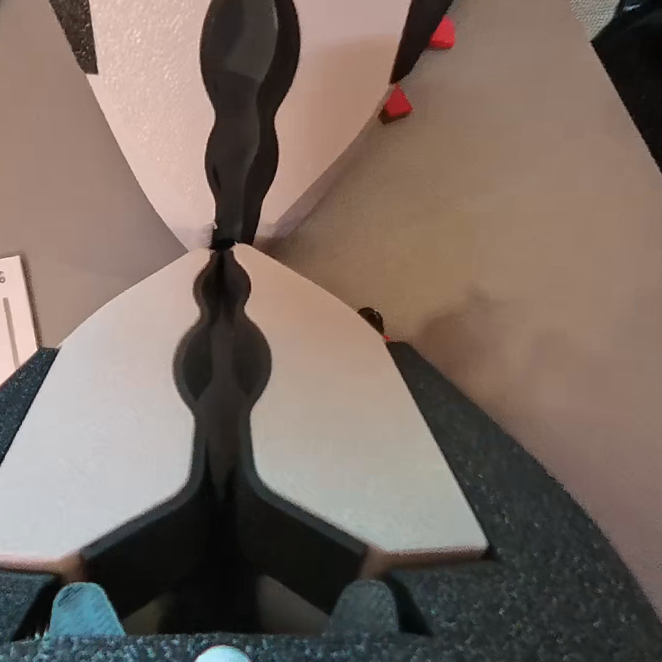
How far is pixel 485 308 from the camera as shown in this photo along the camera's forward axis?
169 mm

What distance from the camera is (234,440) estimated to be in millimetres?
139

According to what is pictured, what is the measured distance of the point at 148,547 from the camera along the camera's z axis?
0.219 feet

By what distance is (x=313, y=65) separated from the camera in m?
0.112

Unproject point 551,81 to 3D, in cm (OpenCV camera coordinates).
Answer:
(6.9, -8.3, 19.7)

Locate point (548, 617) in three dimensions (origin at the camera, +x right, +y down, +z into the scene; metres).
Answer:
(0.021, 0.029, 0.066)

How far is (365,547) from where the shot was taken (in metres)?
0.068

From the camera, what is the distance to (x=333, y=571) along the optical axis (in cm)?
7.1

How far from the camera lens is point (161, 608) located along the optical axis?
12.5 centimetres

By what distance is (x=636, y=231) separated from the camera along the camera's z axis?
0.625 ft

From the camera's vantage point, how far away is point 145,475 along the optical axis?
0.234 feet
